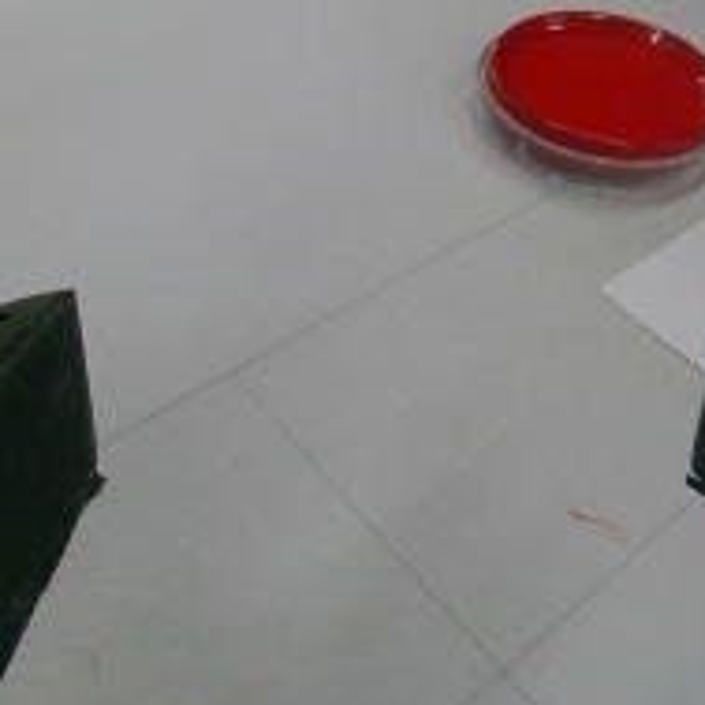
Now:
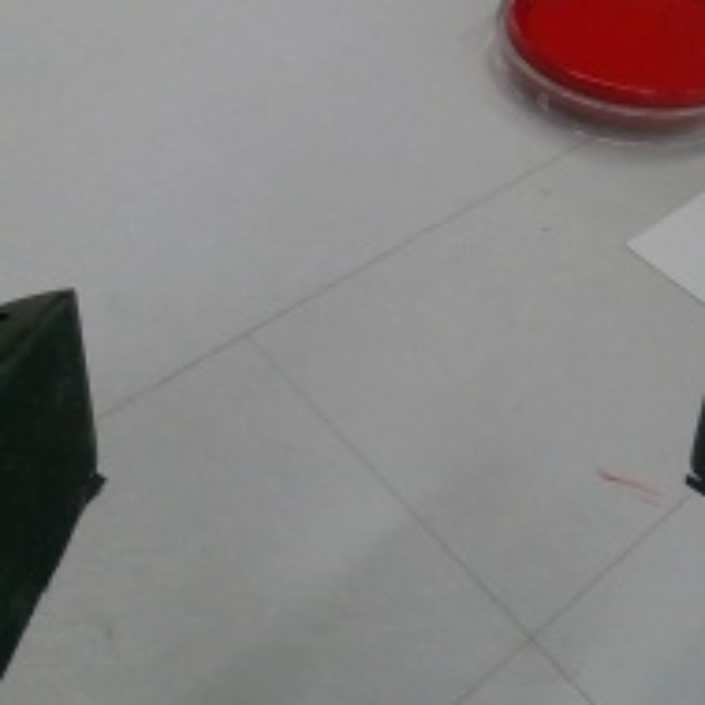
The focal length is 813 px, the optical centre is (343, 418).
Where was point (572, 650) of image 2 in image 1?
[542, 684]
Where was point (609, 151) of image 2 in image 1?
[584, 198]
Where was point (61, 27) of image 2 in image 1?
[56, 67]
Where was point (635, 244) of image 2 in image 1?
[608, 288]
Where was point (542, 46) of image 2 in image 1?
[520, 95]
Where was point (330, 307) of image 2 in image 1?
[313, 347]
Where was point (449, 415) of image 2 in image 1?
[427, 454]
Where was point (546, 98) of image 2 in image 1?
[524, 146]
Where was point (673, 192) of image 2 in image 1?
[644, 238]
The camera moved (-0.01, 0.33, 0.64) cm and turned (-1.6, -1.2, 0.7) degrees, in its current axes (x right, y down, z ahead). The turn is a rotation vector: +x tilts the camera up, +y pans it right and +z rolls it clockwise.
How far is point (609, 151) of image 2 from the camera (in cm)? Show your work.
In image 1: (584, 198)
Lens distortion: small
With the camera's turn undone = (584, 198) rotated by (1.6, 1.2, -0.7) degrees = (602, 169)
Parallax in y = 169 - 151 = 18 px
Pixels from centre = 169 - 418 = -249 px
Depth = (focal length * move down - pixels from centre * move ahead) / parallax = (813 * 0.33 - (-249) * 0.64) / 18 = (268.29 - (-159.36)) / 18 = 427.65 / 18 = 23.8 cm
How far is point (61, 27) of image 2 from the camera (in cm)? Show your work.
In image 1: (56, 67)
Lens distortion: small
With the camera's turn undone = (56, 67) rotated by (1.6, 1.2, -0.7) degrees = (67, 46)
Parallax in y = 46 - 27 = 19 px
Pixels from centre = 46 - 418 = -372 px
Depth = (focal length * move down - pixels from centre * move ahead) / parallax = (813 * 0.33 - (-372) * 0.64) / 19 = (268.29 - (-238.08)) / 19 = 506.37 / 19 = 26.7 cm
